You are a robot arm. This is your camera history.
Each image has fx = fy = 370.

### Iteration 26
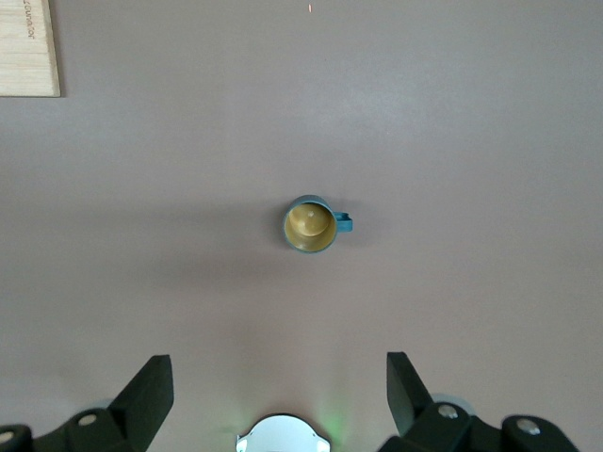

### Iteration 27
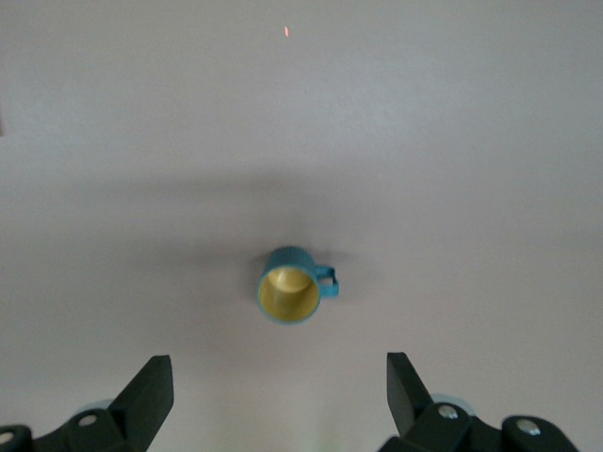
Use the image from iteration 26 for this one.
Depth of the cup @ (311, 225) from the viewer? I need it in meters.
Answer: 0.639
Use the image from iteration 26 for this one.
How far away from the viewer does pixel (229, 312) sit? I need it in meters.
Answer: 0.682
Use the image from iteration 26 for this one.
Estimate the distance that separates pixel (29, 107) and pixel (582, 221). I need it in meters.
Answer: 0.966
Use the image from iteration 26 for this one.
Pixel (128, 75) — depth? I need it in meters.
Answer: 0.599
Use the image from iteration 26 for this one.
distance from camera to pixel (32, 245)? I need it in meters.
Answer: 0.665
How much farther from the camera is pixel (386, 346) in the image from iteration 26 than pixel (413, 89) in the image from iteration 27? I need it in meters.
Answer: 0.192
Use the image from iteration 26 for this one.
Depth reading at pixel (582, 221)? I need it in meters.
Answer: 0.626
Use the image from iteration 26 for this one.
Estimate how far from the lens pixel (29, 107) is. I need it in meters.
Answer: 0.612
